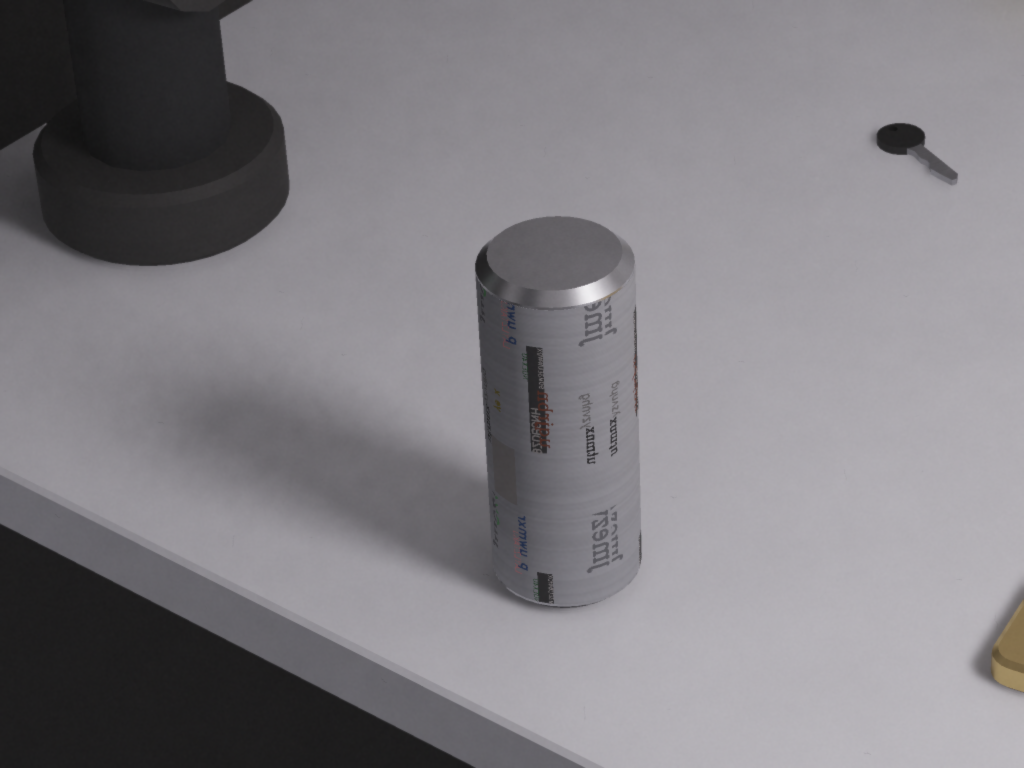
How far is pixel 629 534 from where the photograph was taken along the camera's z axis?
1.02 meters

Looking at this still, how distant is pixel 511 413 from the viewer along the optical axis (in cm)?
98.7

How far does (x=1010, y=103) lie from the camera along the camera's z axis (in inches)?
51.25

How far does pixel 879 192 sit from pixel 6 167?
14.97 inches

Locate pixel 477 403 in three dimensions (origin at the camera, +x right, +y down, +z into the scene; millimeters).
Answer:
(-13, 8, 1136)

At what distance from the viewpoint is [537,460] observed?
993 mm

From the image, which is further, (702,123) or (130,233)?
(702,123)

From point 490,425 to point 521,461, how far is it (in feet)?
0.06

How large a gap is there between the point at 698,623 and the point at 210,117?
33.4 centimetres

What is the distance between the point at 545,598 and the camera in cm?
102.8

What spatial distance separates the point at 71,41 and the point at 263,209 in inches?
4.13

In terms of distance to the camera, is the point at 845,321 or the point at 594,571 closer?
the point at 594,571

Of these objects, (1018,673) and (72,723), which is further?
(72,723)

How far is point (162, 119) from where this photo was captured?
3.957ft

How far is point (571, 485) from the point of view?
1.00 meters

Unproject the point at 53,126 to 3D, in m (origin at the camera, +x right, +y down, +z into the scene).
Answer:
(-0.195, -0.109, 1.252)

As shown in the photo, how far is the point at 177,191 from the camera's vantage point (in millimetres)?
1205
